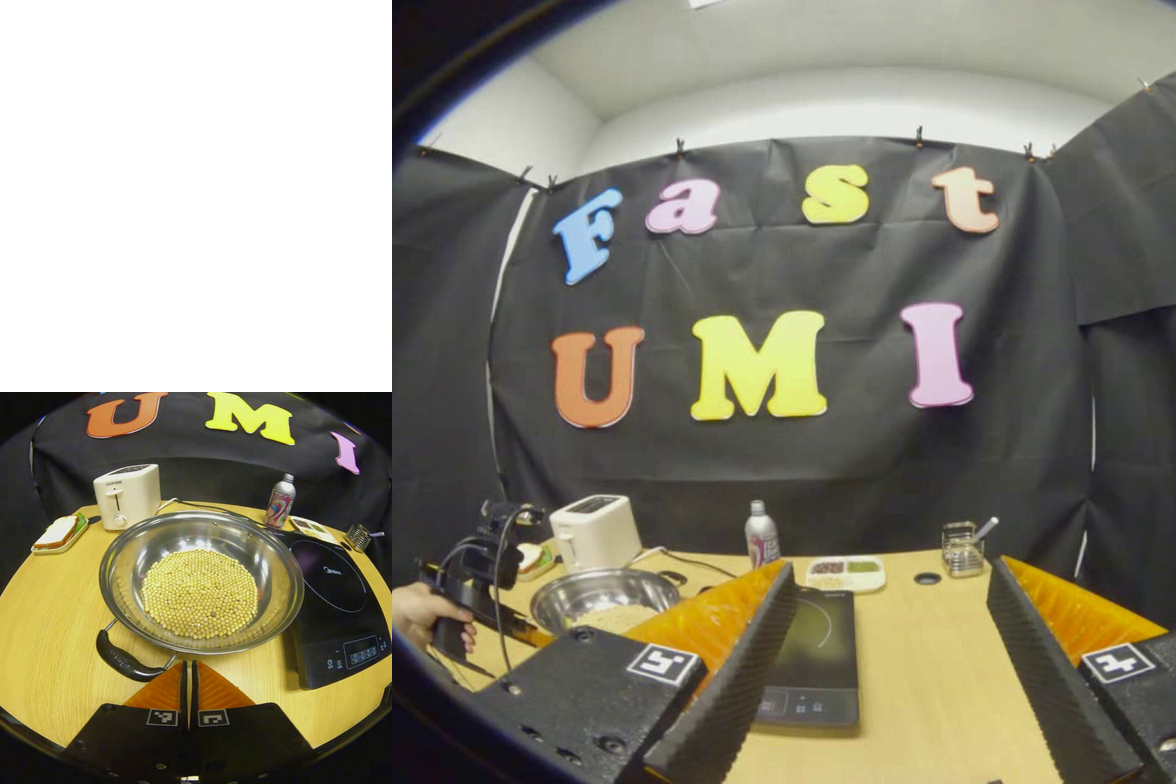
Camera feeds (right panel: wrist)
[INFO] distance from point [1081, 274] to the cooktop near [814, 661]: 120.5 cm
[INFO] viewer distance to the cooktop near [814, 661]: 38.8 cm
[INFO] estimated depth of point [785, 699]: 30.8 cm
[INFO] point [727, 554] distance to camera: 99.5 cm
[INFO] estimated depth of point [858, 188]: 108.2 cm
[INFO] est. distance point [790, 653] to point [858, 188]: 133.1 cm
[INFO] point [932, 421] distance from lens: 93.8 cm
